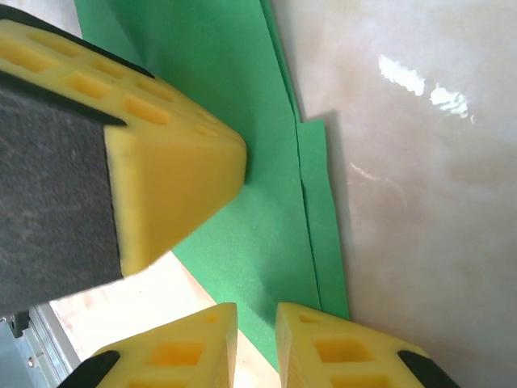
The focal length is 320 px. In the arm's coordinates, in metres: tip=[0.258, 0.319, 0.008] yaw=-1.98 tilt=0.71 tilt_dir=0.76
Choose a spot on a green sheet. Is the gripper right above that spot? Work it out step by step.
Green sheet: pixel (255, 255)
Spot straight below the gripper: (267, 312)
Error right in the picture ≈ -0.004 m
Error up in the picture ≈ 0.018 m
Picture right, in the arm's axes = (cos(yaw), sin(yaw)) = (cos(-1.98), sin(-1.98)) = (-0.398, -0.917)
Picture up, in the arm's axes = (-sin(yaw), cos(yaw)) = (0.917, -0.398)
Move = error right × picture right + error up × picture up = -0.004 × (-0.398, -0.917) + 0.018 × (0.917, -0.398) = (0.018, -0.003) m
Target = tip + move = (0.258, 0.319) + (0.018, -0.003) = (0.276, 0.316) m
Distance to move = √(0.018² + (-0.003)²) = 0.018 m
Lined up (within 0.02 m)? 0.018 < 0.02, so yes
